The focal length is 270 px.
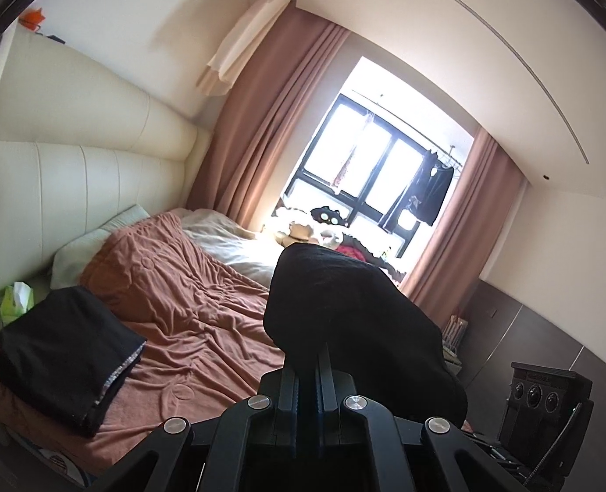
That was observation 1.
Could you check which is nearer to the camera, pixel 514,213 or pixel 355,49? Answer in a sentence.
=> Pixel 355,49 is nearer.
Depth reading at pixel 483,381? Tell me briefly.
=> 1.56 m.
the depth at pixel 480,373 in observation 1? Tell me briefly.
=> Roughly 1.63 m.
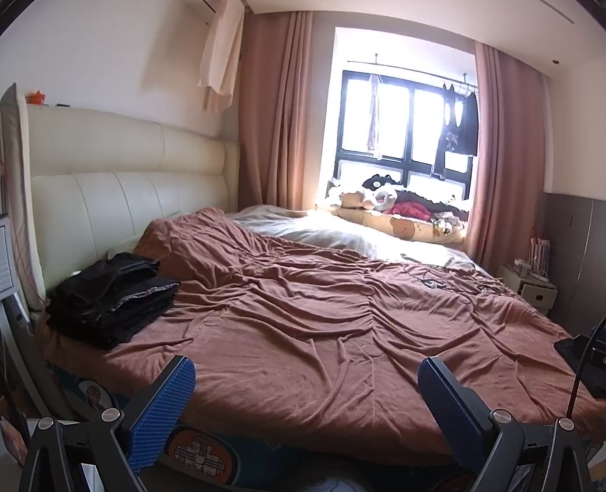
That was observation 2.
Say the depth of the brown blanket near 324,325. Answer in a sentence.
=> I'd estimate 0.66 m.
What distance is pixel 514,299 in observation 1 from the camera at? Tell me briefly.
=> 1.67 m from the camera.
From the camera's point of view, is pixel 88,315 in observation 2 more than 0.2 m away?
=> Yes.
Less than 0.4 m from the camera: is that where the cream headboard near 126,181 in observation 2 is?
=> No.
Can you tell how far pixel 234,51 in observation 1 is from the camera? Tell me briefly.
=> 1.15 m from the camera.
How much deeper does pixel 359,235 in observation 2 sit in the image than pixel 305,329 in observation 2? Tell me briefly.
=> Close to 0.79 m.
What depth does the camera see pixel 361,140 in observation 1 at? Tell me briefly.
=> Approximately 2.18 m.
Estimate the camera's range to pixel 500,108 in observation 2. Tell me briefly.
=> Roughly 1.45 m.
